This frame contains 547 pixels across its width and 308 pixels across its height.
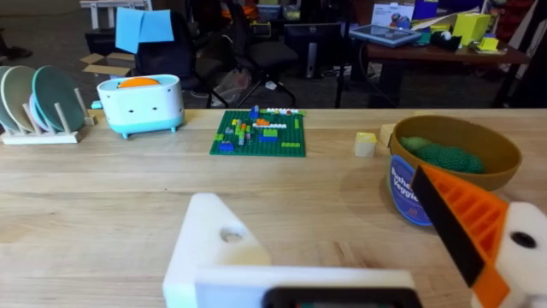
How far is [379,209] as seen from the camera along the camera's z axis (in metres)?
0.417

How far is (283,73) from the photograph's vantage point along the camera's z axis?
10.825ft

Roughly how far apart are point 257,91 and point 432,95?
153.7cm

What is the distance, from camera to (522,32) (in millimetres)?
2353

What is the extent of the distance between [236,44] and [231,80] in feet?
1.439

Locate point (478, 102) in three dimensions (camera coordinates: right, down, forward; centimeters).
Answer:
(172.1, -45.6, 258.4)

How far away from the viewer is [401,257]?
35.2cm

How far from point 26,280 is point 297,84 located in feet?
9.532

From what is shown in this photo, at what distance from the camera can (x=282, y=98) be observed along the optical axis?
9.096ft

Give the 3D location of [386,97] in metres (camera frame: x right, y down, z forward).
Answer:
(0.574, -0.293, 1.544)

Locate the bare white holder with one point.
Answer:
(218, 244)

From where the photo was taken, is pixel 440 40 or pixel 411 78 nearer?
pixel 440 40

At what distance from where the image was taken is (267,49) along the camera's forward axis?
2434 millimetres

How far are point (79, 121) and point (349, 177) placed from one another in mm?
477

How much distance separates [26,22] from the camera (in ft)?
13.835

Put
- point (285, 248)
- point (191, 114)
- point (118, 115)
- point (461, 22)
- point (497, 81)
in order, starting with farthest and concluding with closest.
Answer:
point (497, 81), point (461, 22), point (191, 114), point (118, 115), point (285, 248)

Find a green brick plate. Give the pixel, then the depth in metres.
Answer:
(259,133), 0.573 metres

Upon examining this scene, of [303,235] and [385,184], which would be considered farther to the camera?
[385,184]

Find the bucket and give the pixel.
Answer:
(505, 154)

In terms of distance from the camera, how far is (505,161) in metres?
0.369
